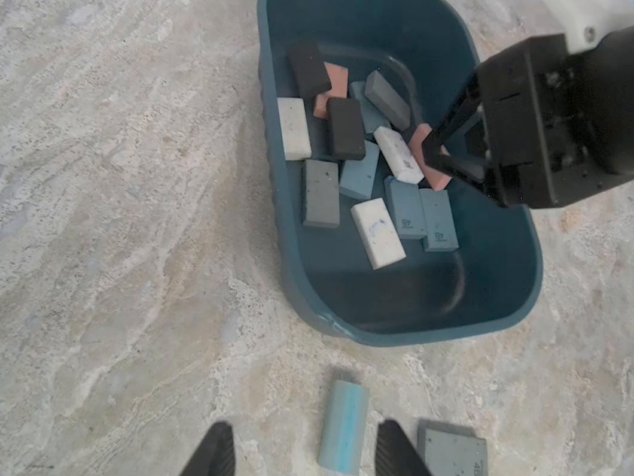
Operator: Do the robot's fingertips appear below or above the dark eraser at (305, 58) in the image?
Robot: Below.
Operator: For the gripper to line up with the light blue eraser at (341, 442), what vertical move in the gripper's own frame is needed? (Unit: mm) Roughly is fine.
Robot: Down: 125 mm.
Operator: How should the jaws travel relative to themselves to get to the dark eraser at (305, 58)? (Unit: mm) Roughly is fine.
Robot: Left: 1 mm, up: 44 mm, forward: 263 mm.
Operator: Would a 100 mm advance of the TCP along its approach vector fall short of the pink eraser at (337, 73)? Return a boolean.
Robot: True
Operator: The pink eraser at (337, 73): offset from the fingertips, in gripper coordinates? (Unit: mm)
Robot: Right: 24 mm, up: 32 mm, forward: 268 mm.
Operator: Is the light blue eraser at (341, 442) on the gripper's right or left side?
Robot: Right.
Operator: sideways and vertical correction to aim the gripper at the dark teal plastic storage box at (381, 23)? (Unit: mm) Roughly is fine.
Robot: Right: 61 mm, up: 65 mm.
